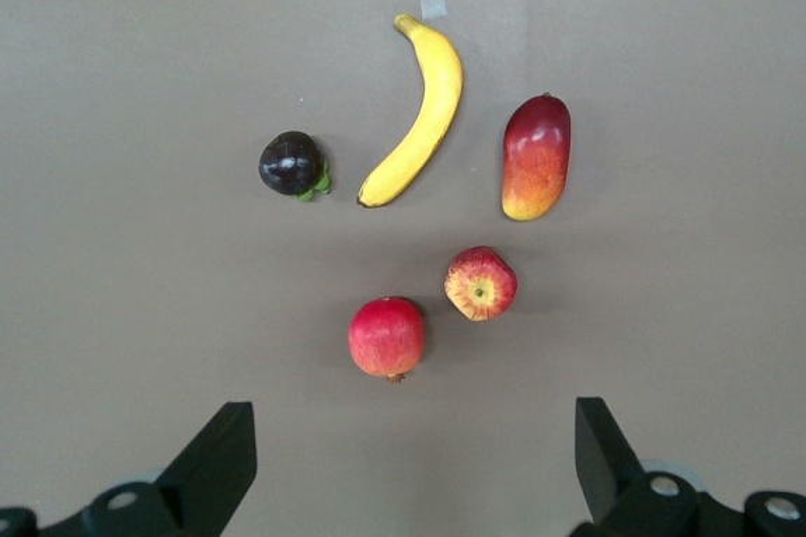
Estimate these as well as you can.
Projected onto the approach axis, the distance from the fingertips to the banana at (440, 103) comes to 35.6 cm.
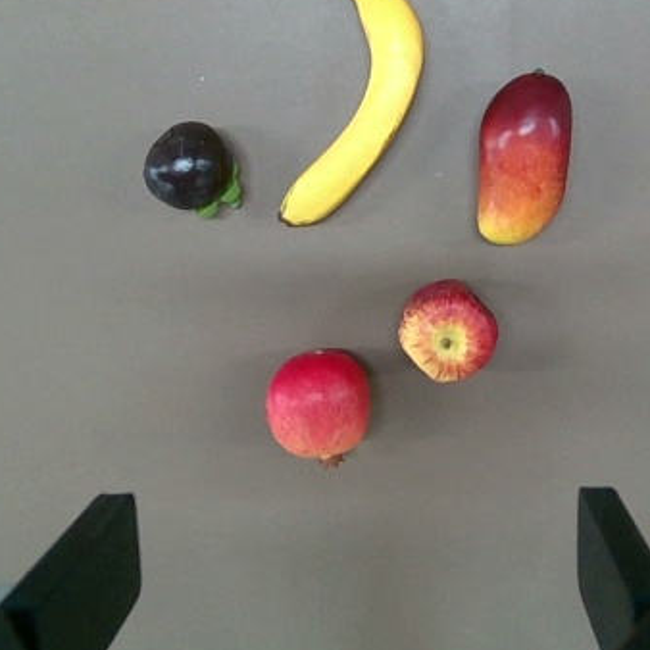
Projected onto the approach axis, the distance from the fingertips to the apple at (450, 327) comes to 34.8 cm.
